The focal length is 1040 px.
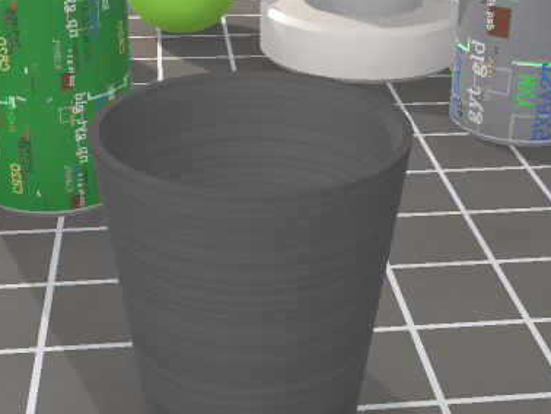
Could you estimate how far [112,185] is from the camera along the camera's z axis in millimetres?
269

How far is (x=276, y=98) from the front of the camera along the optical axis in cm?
32.9

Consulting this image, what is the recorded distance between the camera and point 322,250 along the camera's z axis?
0.867 feet

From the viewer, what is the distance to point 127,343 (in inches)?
15.27

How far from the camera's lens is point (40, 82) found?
44.4cm

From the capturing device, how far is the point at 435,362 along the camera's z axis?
0.378m

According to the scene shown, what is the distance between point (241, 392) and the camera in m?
0.286

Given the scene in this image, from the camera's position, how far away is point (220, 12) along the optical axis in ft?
2.318

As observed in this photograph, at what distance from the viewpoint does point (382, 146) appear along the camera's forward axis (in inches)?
12.08
